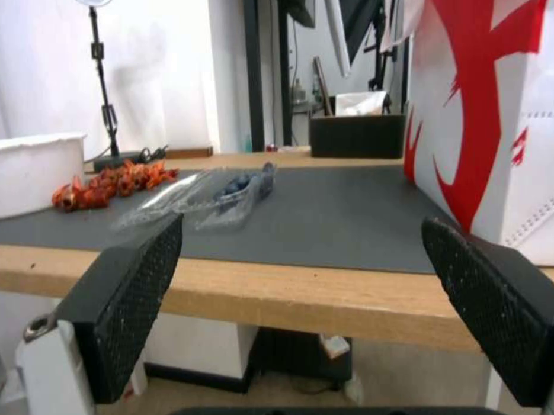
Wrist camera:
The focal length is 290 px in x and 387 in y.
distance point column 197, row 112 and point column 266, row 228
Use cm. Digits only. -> 64.7
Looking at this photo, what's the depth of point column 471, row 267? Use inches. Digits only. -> 3.5
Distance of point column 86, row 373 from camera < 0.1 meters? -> yep
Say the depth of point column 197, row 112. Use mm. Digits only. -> 913
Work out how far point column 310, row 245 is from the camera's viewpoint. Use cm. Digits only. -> 31.7
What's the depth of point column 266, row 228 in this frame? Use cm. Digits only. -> 36.6
